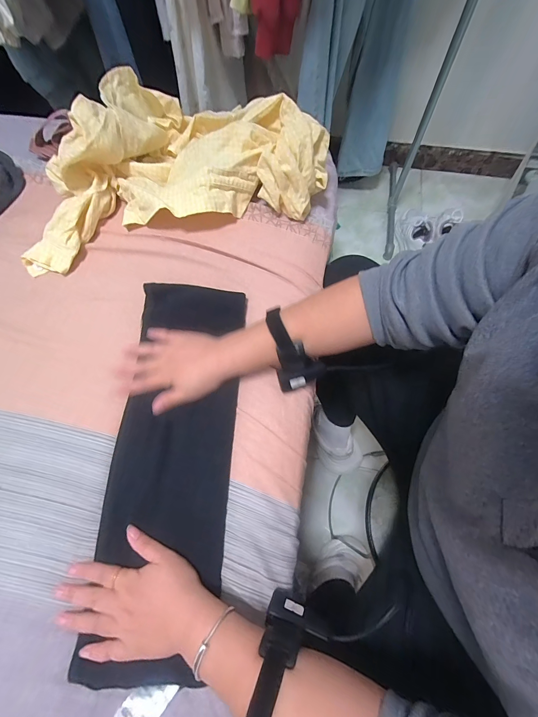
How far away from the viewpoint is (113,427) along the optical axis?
16.31 inches

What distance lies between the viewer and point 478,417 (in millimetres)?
230

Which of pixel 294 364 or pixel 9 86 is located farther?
pixel 9 86

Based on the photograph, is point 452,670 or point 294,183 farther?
point 294,183

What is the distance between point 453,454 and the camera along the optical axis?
10.17 inches

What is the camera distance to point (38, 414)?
41.0cm

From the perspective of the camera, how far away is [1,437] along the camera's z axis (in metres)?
0.40

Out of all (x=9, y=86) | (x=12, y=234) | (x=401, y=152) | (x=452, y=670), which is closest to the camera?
(x=452, y=670)

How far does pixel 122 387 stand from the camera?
43.6 cm

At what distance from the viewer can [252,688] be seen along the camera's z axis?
259mm

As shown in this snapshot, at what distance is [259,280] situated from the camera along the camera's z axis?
0.49m

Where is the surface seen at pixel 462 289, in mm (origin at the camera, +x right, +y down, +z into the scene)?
(168, -60, 258)

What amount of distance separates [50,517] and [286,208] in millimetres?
571

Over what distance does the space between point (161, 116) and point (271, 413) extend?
647 millimetres

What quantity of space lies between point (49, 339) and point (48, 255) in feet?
0.50

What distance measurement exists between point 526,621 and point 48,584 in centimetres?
45.6

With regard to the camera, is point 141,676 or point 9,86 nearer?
point 141,676

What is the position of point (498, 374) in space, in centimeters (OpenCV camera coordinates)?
(16.8, 1.2, 21.8)

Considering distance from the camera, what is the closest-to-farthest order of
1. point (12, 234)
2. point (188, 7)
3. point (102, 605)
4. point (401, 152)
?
point (102, 605), point (12, 234), point (188, 7), point (401, 152)

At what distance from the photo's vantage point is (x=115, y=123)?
49.9cm

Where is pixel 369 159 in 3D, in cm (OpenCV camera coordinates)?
(38.4, -75.6, 112.9)

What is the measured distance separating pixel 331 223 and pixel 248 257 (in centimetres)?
18.1

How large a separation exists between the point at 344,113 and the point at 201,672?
1436 millimetres
